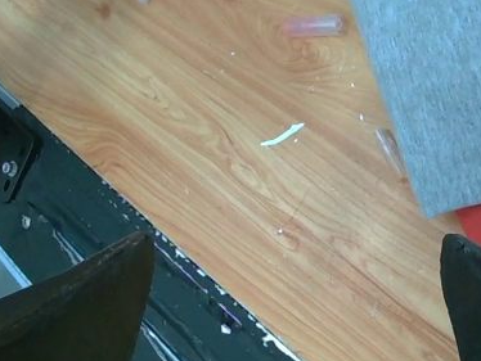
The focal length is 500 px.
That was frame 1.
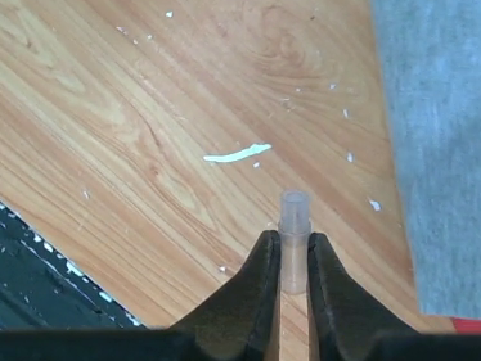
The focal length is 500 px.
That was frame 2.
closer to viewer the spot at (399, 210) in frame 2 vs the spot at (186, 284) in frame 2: spot at (399, 210) in frame 2
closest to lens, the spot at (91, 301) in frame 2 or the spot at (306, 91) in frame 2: spot at (306, 91) in frame 2
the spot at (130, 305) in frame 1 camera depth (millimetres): 134
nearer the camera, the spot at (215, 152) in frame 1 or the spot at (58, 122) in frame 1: spot at (215, 152) in frame 1
